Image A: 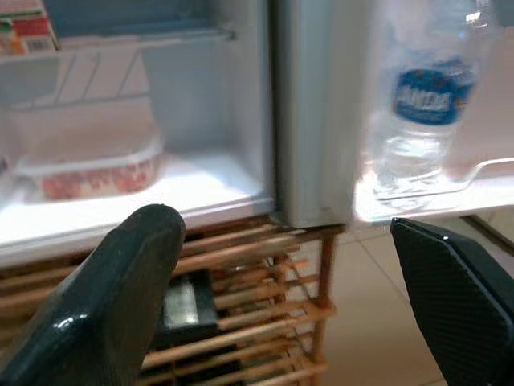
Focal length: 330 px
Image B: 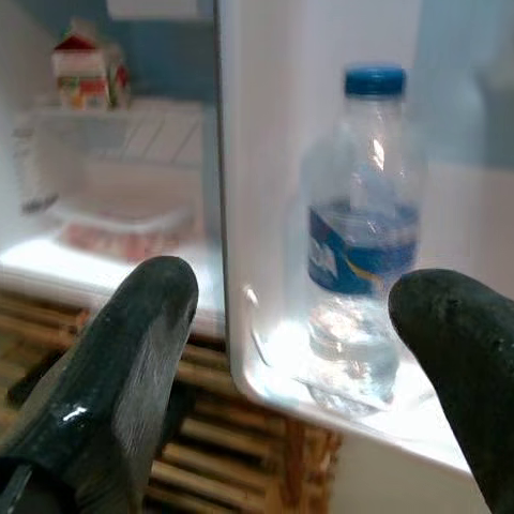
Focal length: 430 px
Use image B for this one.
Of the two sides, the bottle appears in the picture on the right.
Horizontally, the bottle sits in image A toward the right.
